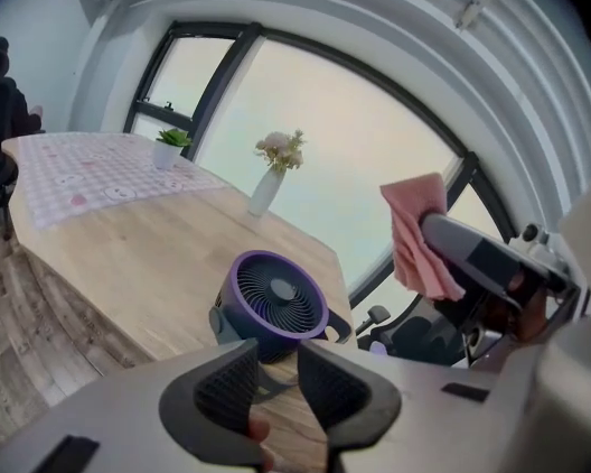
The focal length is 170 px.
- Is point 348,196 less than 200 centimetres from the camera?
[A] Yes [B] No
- A
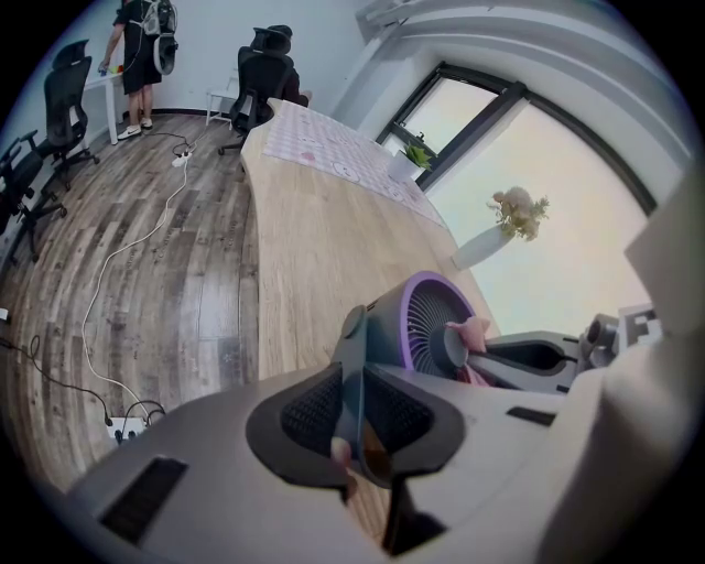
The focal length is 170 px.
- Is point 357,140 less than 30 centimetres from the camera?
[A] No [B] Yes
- A
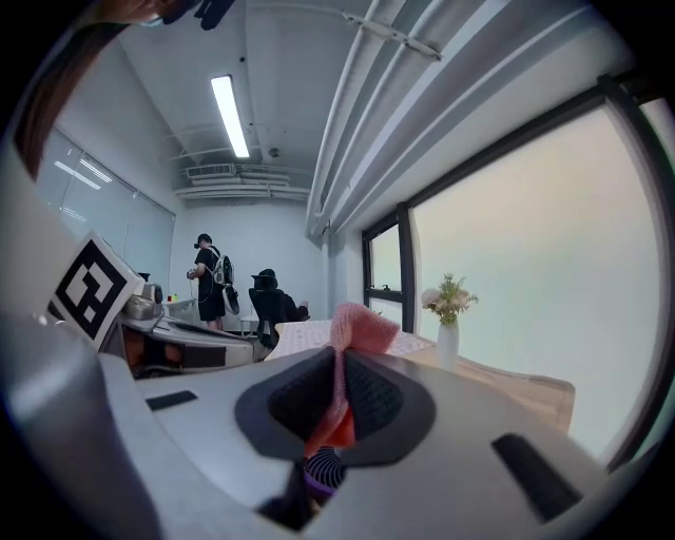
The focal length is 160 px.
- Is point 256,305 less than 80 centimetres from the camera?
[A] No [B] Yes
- A
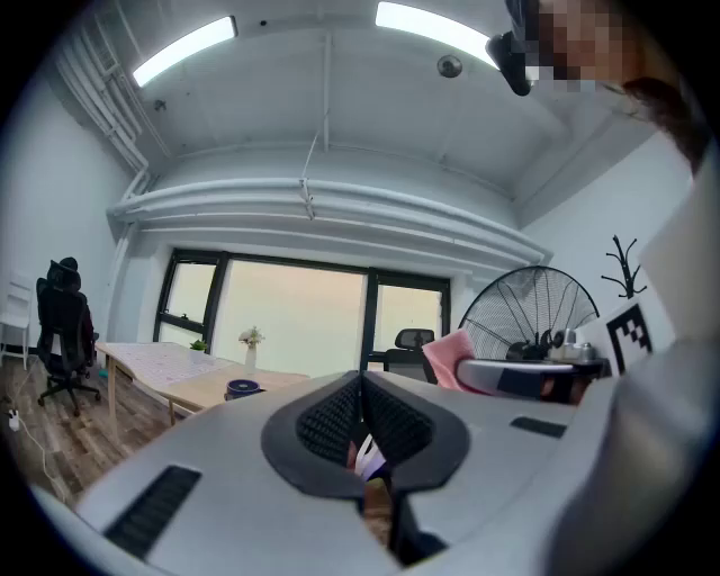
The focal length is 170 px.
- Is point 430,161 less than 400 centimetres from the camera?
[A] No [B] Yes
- B
